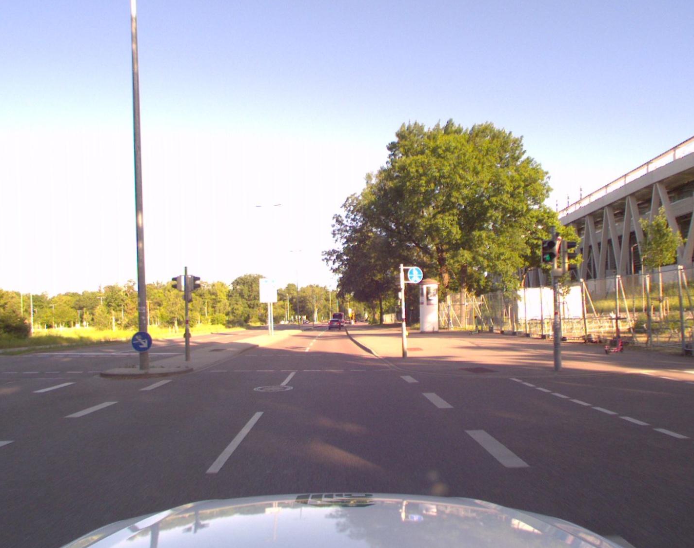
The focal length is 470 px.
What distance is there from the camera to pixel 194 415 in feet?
24.0

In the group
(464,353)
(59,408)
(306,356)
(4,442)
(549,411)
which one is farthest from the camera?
(306,356)

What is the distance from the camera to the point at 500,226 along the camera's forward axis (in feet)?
148

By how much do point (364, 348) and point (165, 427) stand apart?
18.9 meters

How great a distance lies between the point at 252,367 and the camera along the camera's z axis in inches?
589

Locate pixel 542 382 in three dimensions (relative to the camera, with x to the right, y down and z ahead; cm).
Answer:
(405, 225, 987)

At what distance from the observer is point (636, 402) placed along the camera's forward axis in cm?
746

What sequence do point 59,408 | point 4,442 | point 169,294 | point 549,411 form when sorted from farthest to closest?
point 169,294
point 59,408
point 549,411
point 4,442

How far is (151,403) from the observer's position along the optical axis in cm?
839

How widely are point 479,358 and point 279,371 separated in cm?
653

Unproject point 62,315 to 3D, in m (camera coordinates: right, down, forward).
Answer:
(-45.19, 6.50, 72.86)

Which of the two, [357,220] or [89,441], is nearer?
[89,441]

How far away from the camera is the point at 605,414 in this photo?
6.76 metres

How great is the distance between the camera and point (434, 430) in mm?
6178

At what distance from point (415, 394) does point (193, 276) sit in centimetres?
1141

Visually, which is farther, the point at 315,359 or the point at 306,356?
the point at 306,356

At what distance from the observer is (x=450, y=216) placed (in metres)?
42.1

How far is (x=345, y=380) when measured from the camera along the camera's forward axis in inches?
447

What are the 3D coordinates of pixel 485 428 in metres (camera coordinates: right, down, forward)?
(1.82, 2.02, 6.19)

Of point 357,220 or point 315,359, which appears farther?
point 357,220

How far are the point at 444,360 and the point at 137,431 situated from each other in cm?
1123

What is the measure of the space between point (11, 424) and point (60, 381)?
5.67 metres

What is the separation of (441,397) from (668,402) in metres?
3.47
